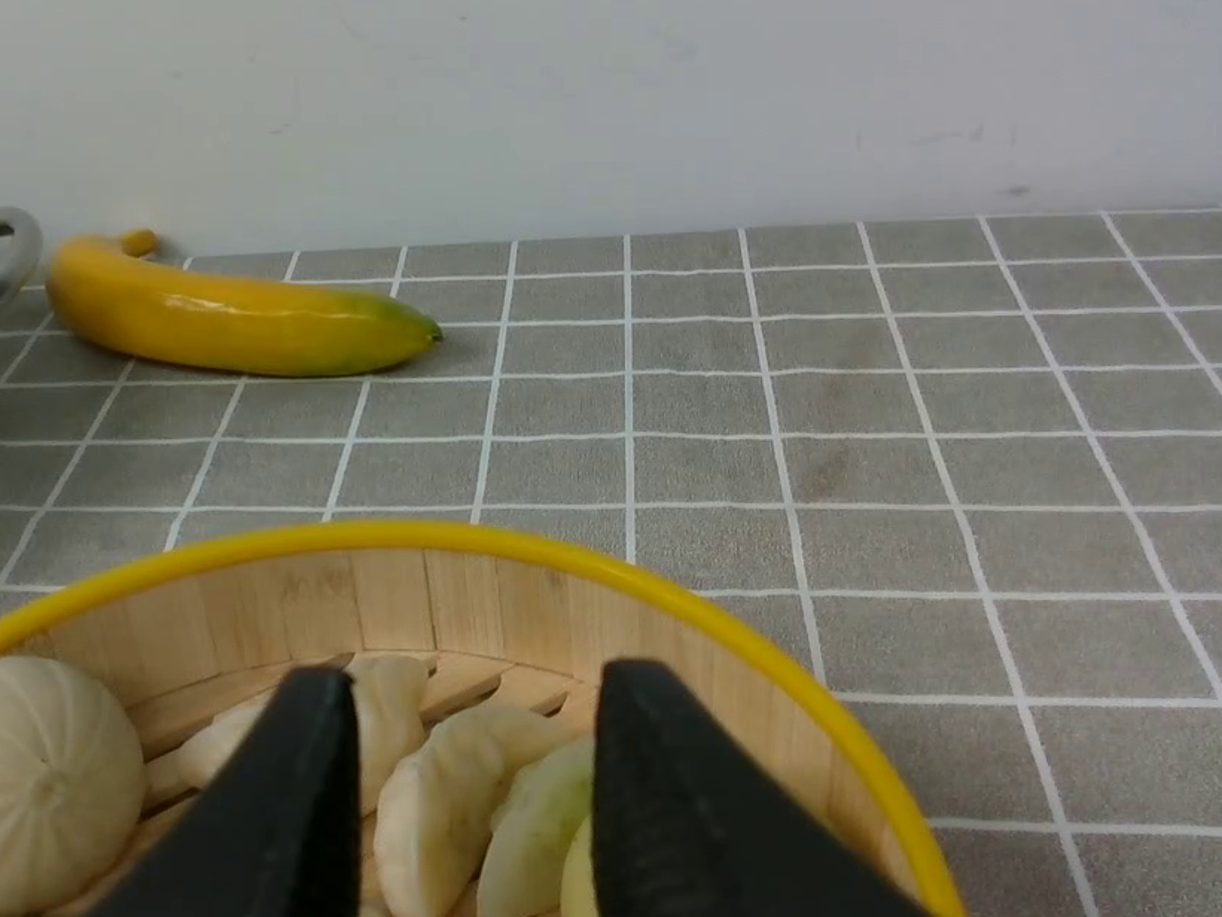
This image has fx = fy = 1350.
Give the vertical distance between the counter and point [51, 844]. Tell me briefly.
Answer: Its height is 4.9 cm.
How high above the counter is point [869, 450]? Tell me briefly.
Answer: It's 0.0 cm up.
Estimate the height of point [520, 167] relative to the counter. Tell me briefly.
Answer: It's 3.0 cm up.
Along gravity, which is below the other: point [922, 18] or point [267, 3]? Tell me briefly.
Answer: It's point [922, 18].
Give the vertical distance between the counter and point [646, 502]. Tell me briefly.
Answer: Its height is 0.0 cm.
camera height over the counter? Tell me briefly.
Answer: It's 25.9 cm up.
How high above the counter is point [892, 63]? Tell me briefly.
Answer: Its height is 6.7 cm.
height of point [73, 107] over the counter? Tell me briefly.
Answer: Its height is 6.9 cm.
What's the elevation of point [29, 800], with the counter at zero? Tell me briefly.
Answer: It's 5.9 cm up.
